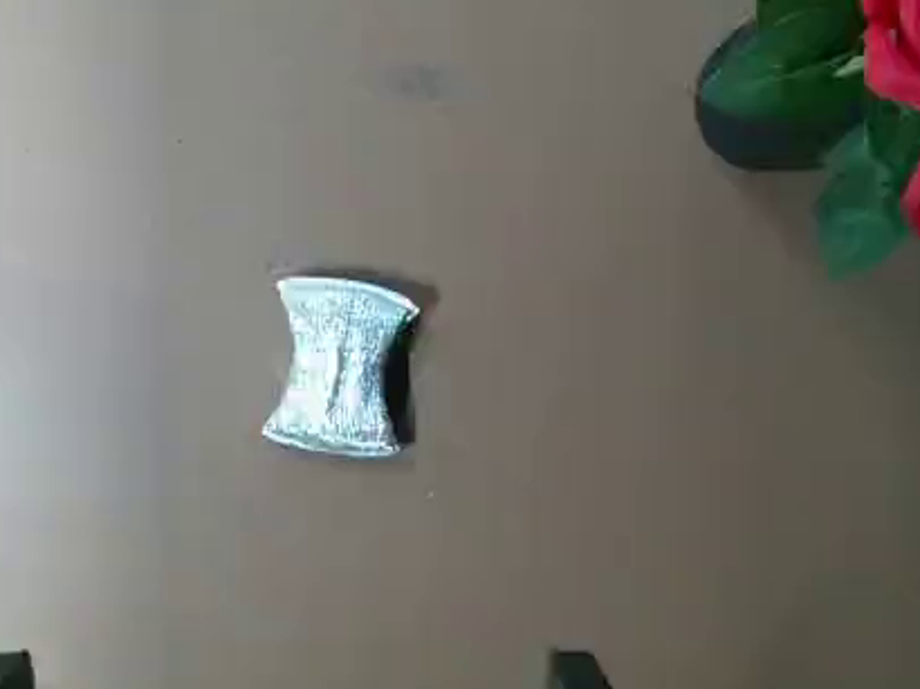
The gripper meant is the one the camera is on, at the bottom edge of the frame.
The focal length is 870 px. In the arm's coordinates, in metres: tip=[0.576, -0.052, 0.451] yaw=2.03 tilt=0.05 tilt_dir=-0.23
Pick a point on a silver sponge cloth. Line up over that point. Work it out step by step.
Silver sponge cloth: at (344, 371)
Going straight down, the gripper lands at: (354, 340)
Error right in the picture ≈ -0.007 m
Error up in the picture ≈ -0.021 m
Picture right, in the arm's axes = (cos(yaw), sin(yaw)) = (cos(2.03), sin(2.03)) = (-0.443, 0.896)
Picture up, in the arm's axes = (-sin(yaw), cos(yaw)) = (-0.896, -0.443)
Move = error right × picture right + error up × picture up = -0.007 × (-0.443, 0.896) + (-0.021) × (-0.896, -0.443) = (0.022, 0.003) m
Goal = tip + move = (0.576, -0.052) + (0.022, 0.003) = (0.598, -0.049) m
Length of the move = √(0.022² + 0.003²) = 0.022 m
Lined up to begin with (within 0.02 m)? 0.022 ≥ 0.02, so no
